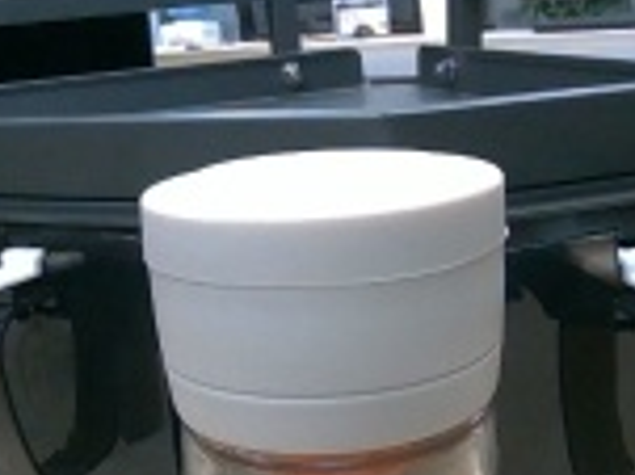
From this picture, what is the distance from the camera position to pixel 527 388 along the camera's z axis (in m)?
0.208

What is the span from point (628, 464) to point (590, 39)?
5.661 feet

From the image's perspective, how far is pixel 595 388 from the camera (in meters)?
0.203

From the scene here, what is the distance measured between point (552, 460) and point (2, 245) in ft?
0.478

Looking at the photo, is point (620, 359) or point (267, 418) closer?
point (267, 418)

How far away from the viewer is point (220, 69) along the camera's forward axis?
1.379 ft

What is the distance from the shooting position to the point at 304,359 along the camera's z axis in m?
0.119

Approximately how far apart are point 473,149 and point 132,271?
8.4 centimetres

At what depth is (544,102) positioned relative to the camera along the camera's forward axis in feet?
0.643

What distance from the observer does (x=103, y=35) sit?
5.176 feet

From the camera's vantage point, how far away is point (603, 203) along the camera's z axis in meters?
0.200

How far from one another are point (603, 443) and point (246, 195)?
12.0 cm

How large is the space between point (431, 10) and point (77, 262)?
1929mm

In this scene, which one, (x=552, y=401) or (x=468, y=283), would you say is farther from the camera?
(x=552, y=401)

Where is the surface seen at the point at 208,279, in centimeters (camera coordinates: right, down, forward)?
(-1.4, 0.6, 12.1)

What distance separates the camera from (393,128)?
0.187 m

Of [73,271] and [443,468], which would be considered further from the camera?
[73,271]

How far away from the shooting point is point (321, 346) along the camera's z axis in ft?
0.389

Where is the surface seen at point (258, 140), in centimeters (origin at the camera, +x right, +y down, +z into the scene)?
(-1.3, -2.1, 20.3)

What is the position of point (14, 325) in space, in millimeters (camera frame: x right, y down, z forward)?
(-67, 20, 204)
